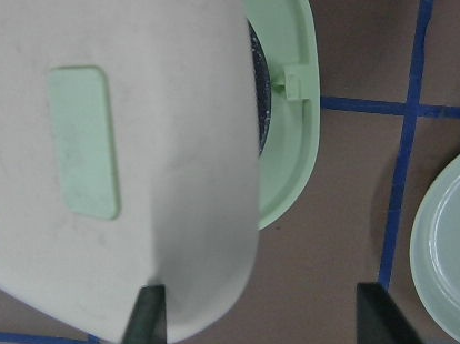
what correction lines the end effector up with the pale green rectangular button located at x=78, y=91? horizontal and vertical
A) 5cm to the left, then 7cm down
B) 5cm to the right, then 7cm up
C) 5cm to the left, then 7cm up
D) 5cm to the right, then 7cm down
C
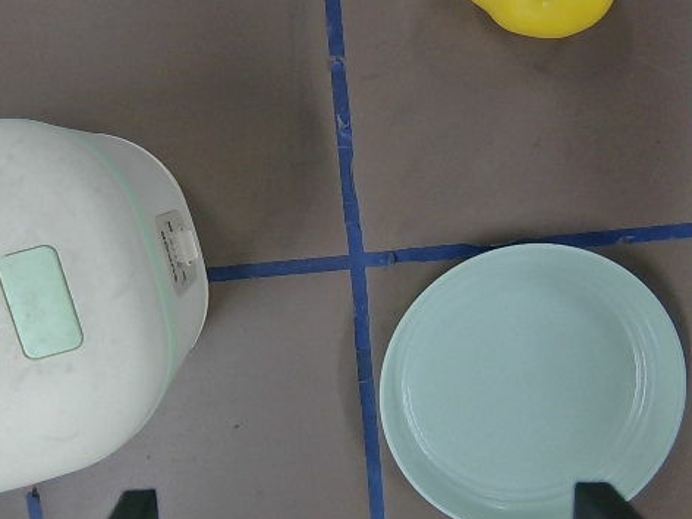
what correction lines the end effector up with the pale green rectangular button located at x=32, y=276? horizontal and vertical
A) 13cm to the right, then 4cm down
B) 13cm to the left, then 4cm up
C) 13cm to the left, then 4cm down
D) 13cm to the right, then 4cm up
B
